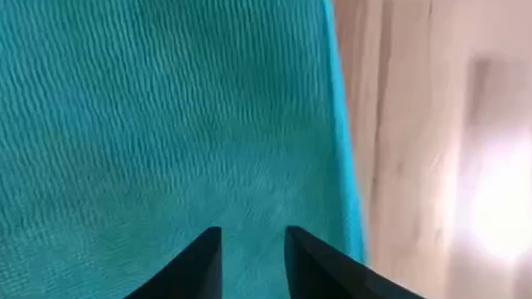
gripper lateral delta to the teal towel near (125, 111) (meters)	0.045 left
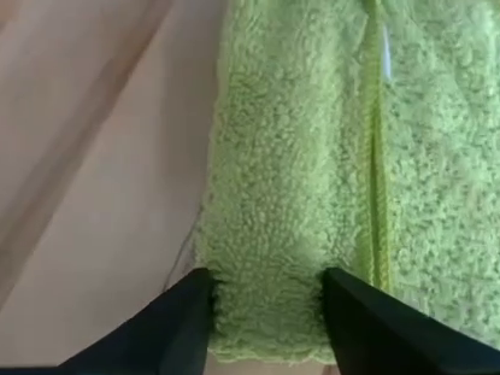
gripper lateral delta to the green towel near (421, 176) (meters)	0.048 right
